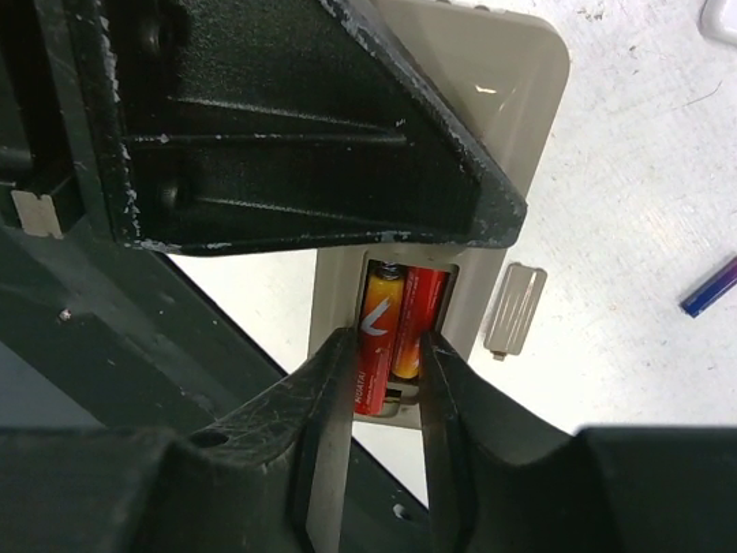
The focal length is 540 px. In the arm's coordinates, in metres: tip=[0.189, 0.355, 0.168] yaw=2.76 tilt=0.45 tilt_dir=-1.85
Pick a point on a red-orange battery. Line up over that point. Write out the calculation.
Red-orange battery: at (381, 306)
Spot straight below the gripper: (385, 337)
Offset right in the picture ≈ 0.000 m
Offset up in the picture ≈ 0.012 m
Picture right, in the arm's axes = (cos(yaw), sin(yaw)) = (cos(2.76), sin(2.76)) = (-0.928, 0.372)
Picture up, in the arm's axes = (-sin(yaw), cos(yaw)) = (-0.372, -0.928)
Move = offset right × picture right + offset up × picture up = 0.000 × (-0.928, 0.372) + 0.012 × (-0.372, -0.928) = (-0.004, -0.011) m
New position = tip + move = (0.189, 0.355) + (-0.004, -0.011) = (0.185, 0.344) m
Length of the move = √((-0.004)² + (-0.011)²) = 0.012 m
Already lined up (within 0.02 m)? 0.012 < 0.02, so yes
